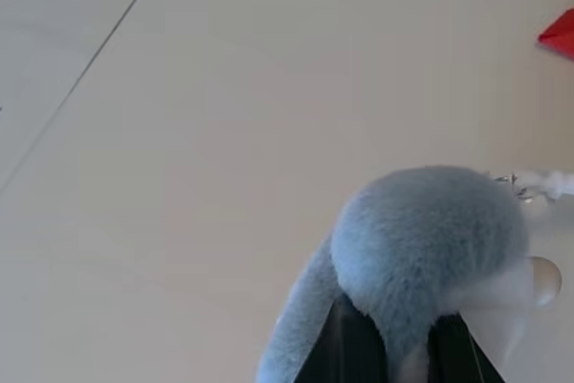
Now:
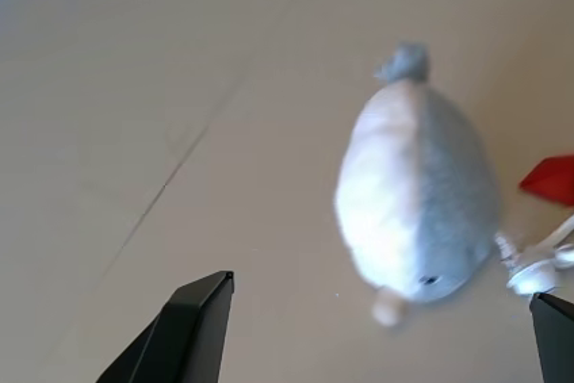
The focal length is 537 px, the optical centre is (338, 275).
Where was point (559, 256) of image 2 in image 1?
moved
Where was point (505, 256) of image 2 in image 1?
moved
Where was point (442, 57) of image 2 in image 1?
out of view
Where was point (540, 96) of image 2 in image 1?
out of view
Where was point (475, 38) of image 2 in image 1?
out of view
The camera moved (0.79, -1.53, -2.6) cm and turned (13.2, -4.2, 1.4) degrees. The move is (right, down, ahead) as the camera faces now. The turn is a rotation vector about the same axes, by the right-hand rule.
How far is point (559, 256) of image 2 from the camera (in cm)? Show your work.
Same point in image 1: it moved, so can't triangulate
Estimated depth ≈ 22.0 cm
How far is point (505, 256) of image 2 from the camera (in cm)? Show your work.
Same point in image 1: it moved, so can't triangulate
Estimated depth ≈ 23.2 cm
